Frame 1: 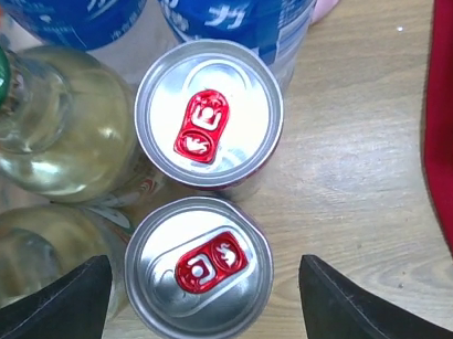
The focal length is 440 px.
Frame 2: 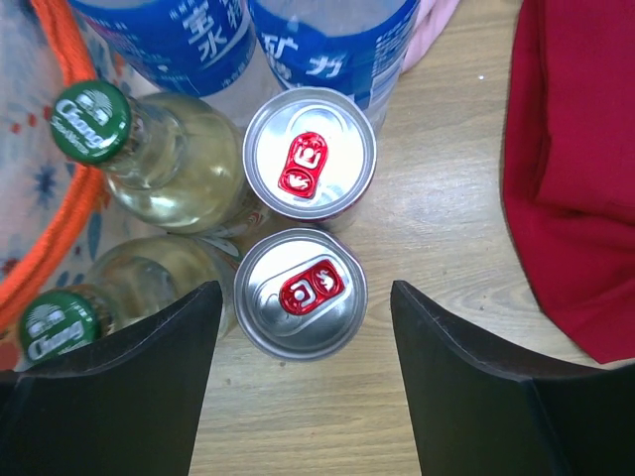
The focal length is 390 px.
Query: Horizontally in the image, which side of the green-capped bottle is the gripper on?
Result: right
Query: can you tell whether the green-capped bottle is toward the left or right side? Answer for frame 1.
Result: left
